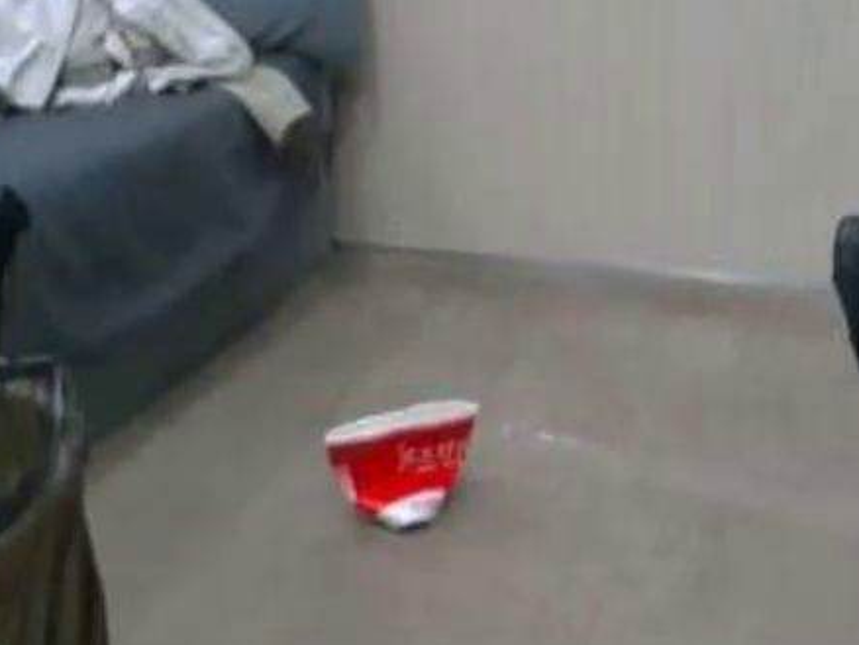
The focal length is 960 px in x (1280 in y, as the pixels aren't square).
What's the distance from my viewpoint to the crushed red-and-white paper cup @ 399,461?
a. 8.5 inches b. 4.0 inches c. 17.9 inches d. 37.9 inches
d
